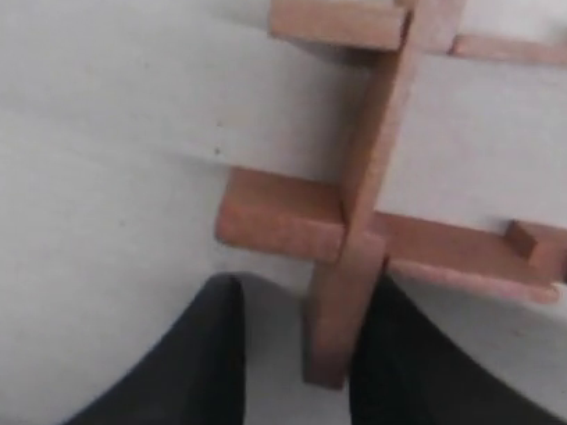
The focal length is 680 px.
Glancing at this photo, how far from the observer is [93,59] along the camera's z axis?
11.3 cm

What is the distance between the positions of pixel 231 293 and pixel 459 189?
0.044 m

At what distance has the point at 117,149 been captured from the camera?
0.118 meters

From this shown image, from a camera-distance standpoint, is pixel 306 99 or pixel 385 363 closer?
pixel 385 363

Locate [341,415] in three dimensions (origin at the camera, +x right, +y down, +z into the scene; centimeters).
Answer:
(1.1, 3.8, 13.2)

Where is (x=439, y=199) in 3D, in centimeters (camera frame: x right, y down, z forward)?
(2.7, -0.2, 12.0)

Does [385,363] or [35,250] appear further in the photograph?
[35,250]

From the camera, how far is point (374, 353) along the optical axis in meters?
0.098

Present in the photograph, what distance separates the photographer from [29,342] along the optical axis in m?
0.127

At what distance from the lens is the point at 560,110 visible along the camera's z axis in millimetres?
116

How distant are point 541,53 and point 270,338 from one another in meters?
0.067

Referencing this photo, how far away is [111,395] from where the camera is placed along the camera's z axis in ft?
0.262

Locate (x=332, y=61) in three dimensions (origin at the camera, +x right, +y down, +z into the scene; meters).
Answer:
(0.008, -0.025, 0.114)

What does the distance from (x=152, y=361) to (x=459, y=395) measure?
0.037m

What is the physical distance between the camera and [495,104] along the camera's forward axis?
4.57 inches

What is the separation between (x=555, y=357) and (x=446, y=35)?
6.8 cm

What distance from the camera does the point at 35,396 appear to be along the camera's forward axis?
0.427 feet

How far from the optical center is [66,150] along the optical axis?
4.63 inches

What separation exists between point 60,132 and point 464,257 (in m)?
0.070

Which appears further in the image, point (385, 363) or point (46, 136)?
point (46, 136)

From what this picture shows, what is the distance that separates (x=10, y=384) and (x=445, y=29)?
0.099m
